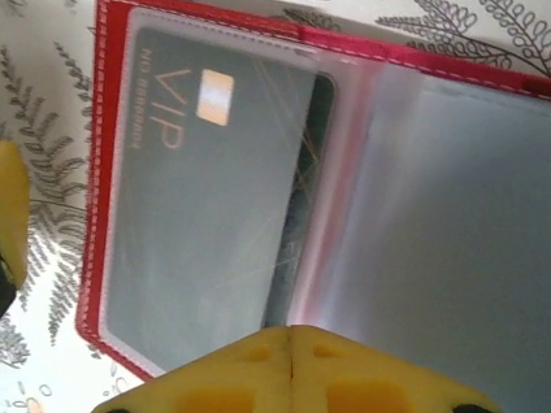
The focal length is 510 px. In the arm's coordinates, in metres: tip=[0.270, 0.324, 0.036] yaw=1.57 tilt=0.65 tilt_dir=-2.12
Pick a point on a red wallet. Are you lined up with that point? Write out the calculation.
Red wallet: at (108, 105)
Where the gripper would land if it went straight down: (342, 309)
Error right in the picture ≈ -0.069 m
Error up in the picture ≈ 0.045 m
Picture right, in the arm's axes = (cos(yaw), sin(yaw)) = (cos(1.57), sin(1.57)) = (0.001, 1.000)
Picture up, in the arm's axes = (-sin(yaw), cos(yaw)) = (-1.000, 0.001)
Move = error right * picture right + error up * picture up = -0.069 * (0.001, 1.000) + 0.045 * (-1.000, 0.001) = (-0.045, -0.069) m
Goal = tip + move = (0.270, 0.324) + (-0.045, -0.069) = (0.225, 0.255) m
Distance to move = sqrt((-0.045)^2 + (-0.069)^2) = 0.082 m
Lined up (within 0.02 m)? 0.082 >= 0.02, so no
